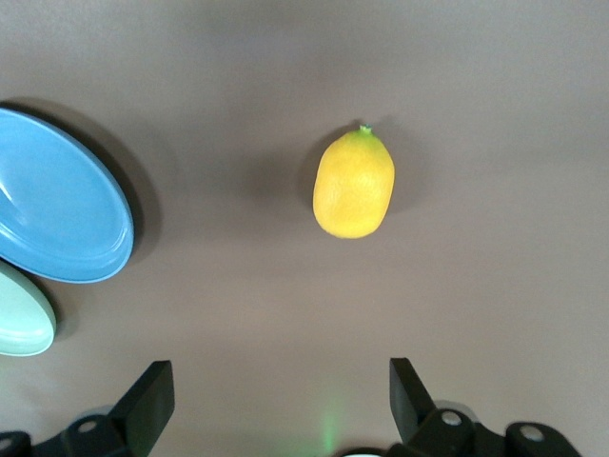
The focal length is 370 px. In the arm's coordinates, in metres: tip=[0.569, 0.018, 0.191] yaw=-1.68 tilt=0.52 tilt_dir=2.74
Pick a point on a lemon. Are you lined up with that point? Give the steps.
Lemon: pixel (354, 185)
Where the gripper would land: (320, 203)
Offset right in the picture: about 0.025 m
Offset up in the picture: about 0.019 m
Picture right, in the arm's axes = (cos(yaw), sin(yaw)) = (cos(-1.68), sin(-1.68)) = (-0.109, -0.994)
Picture up, in the arm's axes = (-sin(yaw), cos(yaw)) = (0.994, -0.109)
Move = offset right * picture right + offset up * picture up = 0.025 * (-0.109, -0.994) + 0.019 * (0.994, -0.109) = (0.016, -0.027) m
Goal = tip + move = (0.569, 0.018) + (0.016, -0.027) = (0.585, -0.009) m
Distance to move = sqrt(0.016^2 + (-0.027)^2) = 0.031 m
Lined up (within 0.02 m)? 0.031 >= 0.02, so no
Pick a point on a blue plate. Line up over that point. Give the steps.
Blue plate: pixel (56, 200)
Where the gripper would land: (320, 203)
Offset right in the picture: about -0.275 m
Offset up in the picture: about -0.043 m
Picture right, in the arm's axes = (cos(yaw), sin(yaw)) = (cos(-1.68), sin(-1.68)) = (-0.109, -0.994)
Picture up, in the arm's axes = (-sin(yaw), cos(yaw)) = (0.994, -0.109)
Move = offset right * picture right + offset up * picture up = -0.275 * (-0.109, -0.994) + (-0.043) * (0.994, -0.109) = (-0.013, 0.278) m
Goal = tip + move = (0.569, 0.018) + (-0.013, 0.278) = (0.556, 0.296) m
Distance to move = sqrt((-0.013)^2 + 0.278^2) = 0.278 m
Lined up already (within 0.02 m)? 0.278 >= 0.02, so no
